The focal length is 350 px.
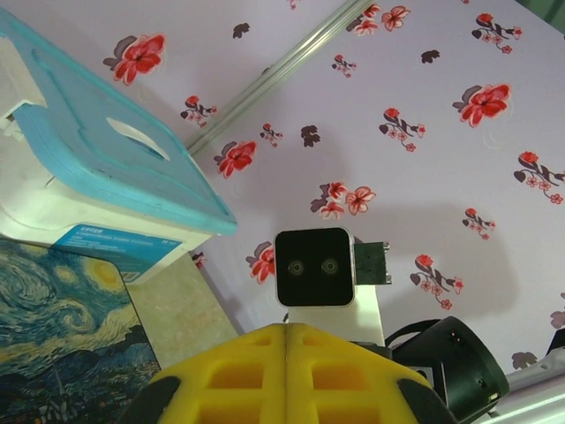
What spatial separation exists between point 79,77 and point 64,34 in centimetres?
20.7

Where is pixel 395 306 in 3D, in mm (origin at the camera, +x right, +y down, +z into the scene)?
(232, 196, 714)

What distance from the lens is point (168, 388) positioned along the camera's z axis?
0.060m

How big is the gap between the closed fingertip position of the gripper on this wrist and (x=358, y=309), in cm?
9.4

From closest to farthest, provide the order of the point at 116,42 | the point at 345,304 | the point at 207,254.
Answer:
the point at 345,304 → the point at 116,42 → the point at 207,254

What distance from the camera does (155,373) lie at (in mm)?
315

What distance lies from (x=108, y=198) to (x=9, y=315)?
106 millimetres

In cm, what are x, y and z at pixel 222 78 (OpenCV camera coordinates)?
(-14.1, -31.0, 80.4)

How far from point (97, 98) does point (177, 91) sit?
0.381 metres

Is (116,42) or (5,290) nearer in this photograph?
(5,290)

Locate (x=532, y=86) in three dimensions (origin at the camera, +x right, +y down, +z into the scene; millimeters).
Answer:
(530, -266, 727)

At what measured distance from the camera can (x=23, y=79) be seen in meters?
0.277

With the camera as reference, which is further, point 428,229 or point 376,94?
point 376,94

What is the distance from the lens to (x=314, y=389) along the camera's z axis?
0.060 meters

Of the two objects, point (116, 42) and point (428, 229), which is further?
point (428, 229)

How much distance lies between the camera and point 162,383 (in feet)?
0.201

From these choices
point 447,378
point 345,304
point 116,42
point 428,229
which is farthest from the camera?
point 428,229

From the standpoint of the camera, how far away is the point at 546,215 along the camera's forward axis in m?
0.671

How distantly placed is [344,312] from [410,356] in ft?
0.253

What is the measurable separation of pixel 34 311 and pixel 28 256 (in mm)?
54

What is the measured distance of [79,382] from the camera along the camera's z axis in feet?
0.813

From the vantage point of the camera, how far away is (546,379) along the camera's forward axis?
0.297 metres

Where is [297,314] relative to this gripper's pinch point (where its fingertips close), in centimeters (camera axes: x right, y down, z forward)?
(0.7, 2.5, 8.9)

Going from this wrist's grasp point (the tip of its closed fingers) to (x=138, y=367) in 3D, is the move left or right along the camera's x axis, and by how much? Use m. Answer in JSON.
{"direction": "left", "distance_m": 0.129}

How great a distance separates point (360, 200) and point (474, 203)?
0.232 meters

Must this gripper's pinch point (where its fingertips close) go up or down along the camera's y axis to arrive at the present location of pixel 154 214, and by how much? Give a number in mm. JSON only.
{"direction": "up", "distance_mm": 27}

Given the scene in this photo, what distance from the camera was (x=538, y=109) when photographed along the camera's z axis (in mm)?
715
